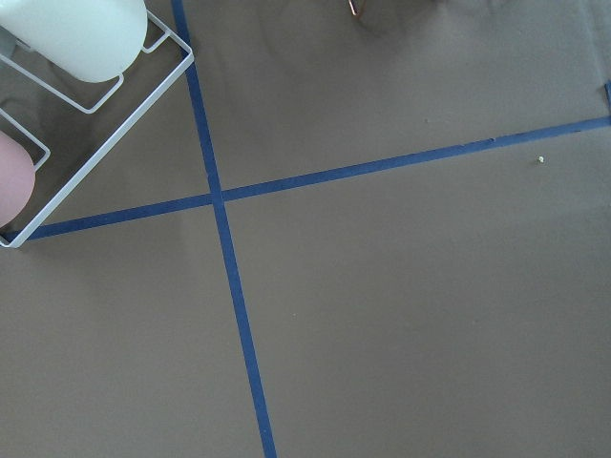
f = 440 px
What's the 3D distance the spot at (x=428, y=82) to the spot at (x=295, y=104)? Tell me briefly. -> 13.0 centimeters
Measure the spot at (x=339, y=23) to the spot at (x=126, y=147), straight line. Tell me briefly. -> ~22.8 centimeters
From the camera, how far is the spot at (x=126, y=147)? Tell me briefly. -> 38.9 centimeters or so.
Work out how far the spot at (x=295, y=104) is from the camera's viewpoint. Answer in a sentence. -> Its depth is about 40.9 centimeters.
